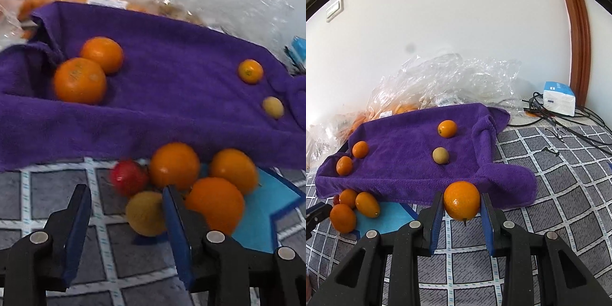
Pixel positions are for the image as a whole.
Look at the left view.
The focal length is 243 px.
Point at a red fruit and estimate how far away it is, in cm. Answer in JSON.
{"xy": [129, 177], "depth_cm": 13.7}
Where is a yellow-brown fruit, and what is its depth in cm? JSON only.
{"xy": [145, 213], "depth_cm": 12.1}
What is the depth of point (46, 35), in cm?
21.6
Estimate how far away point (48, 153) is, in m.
0.147
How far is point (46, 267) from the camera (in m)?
0.065
